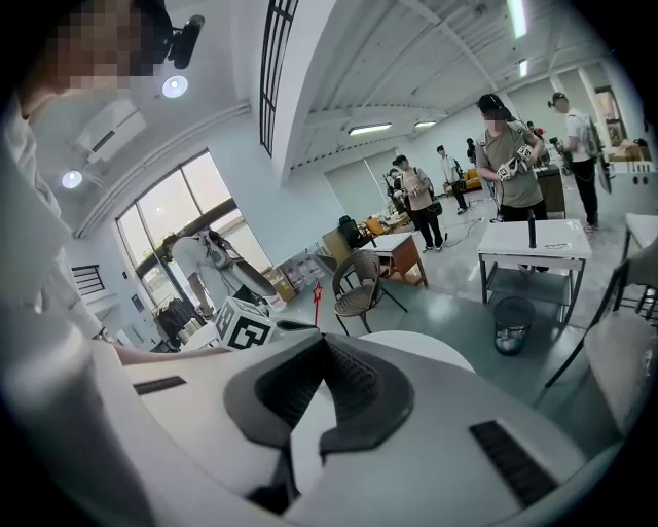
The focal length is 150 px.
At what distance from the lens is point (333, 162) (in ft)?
13.73

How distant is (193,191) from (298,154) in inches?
118.20

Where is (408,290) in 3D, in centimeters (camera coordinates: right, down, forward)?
(89.6, 34.6, 157.8)

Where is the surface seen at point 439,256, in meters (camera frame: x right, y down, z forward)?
(1.862, -0.041, 2.252)

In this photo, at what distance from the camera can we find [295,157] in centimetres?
321.0

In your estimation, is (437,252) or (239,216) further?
(239,216)

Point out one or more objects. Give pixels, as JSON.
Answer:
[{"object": "star stick", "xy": [317, 295]}]

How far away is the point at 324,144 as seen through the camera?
3212mm

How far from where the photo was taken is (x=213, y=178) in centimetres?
338.7

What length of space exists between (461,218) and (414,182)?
1.81m

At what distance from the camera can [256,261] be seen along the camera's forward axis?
3884 millimetres

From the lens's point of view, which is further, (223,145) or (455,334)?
(223,145)

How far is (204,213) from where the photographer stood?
338.5 centimetres

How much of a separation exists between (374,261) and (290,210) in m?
3.24

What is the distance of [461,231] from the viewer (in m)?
2.48

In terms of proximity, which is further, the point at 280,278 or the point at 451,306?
the point at 280,278

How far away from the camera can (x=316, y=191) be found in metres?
4.06

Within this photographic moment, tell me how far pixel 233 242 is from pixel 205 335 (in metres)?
3.03
